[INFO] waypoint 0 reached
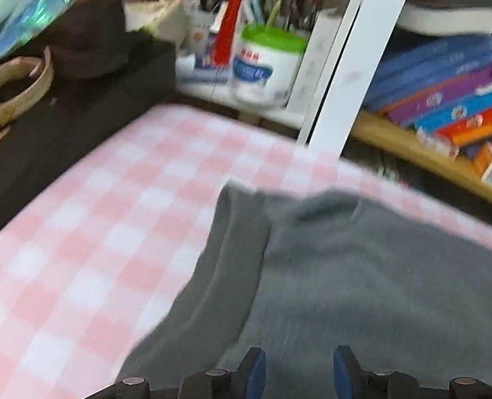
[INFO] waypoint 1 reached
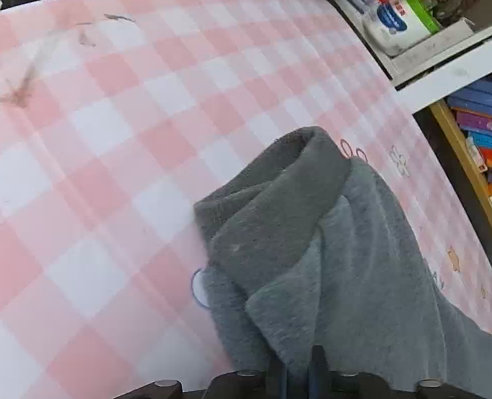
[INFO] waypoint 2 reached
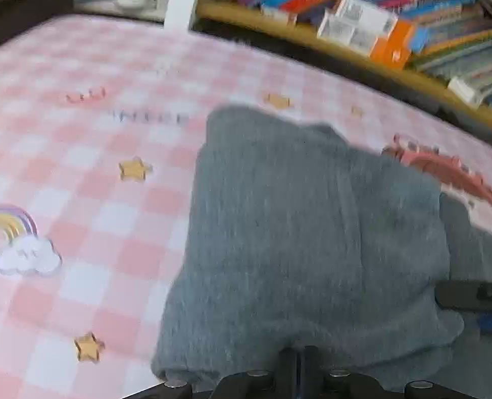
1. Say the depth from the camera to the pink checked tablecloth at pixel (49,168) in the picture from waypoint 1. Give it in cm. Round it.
Somewhere near 14 cm.
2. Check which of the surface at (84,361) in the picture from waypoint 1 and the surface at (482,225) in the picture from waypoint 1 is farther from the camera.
The farther one is the surface at (482,225) in the picture from waypoint 1.
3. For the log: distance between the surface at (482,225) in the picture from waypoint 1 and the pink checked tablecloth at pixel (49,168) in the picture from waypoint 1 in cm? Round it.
It's about 66 cm.
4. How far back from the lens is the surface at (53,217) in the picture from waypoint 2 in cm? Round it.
It's roughly 23 cm from the lens.
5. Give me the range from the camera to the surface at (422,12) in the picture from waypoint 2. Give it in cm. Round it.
Roughly 51 cm from the viewpoint.
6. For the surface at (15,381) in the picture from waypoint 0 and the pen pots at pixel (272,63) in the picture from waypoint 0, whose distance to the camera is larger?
The pen pots at pixel (272,63) in the picture from waypoint 0, it's more distant.
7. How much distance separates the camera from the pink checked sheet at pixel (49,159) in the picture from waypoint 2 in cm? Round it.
The pink checked sheet at pixel (49,159) in the picture from waypoint 2 sits about 27 cm away.
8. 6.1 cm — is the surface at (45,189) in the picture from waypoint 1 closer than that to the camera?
No
